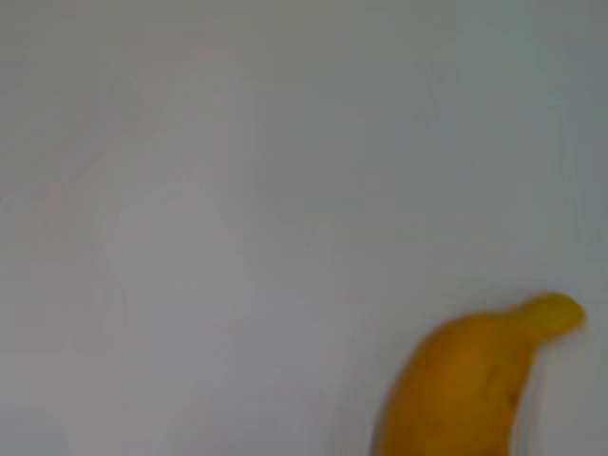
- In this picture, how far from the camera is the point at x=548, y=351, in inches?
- 9 in
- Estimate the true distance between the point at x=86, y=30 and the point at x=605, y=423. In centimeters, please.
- 29 cm
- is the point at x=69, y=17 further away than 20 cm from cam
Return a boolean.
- true
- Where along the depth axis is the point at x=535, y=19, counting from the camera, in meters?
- 0.31 m
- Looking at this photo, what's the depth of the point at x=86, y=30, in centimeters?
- 30 cm
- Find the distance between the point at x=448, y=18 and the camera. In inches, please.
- 12 in
